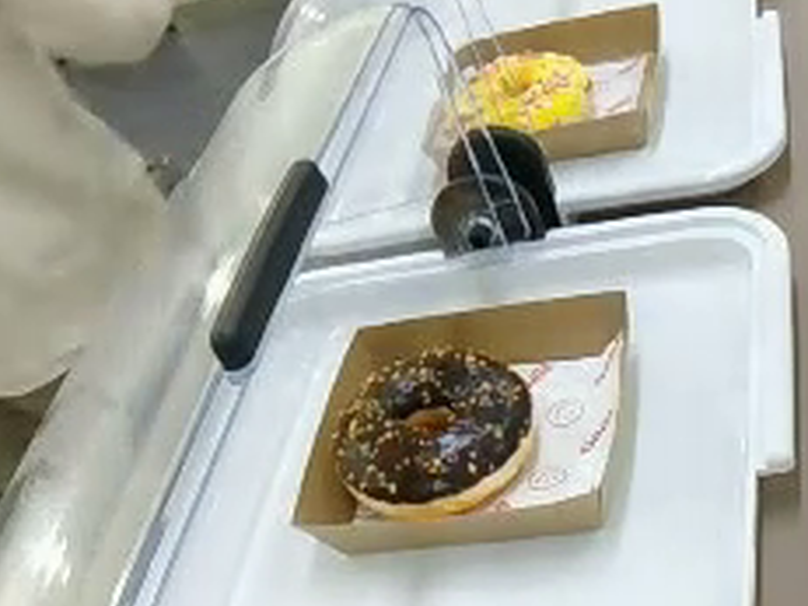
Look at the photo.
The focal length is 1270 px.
which nearer the black handle located at (285,225) vs the chocolate donut - The black handle.
Distance (the black handle located at (285,225), the chocolate donut located at (431,436)) - 7.1 inches.
the chocolate donut physical width - 3.6 inches.
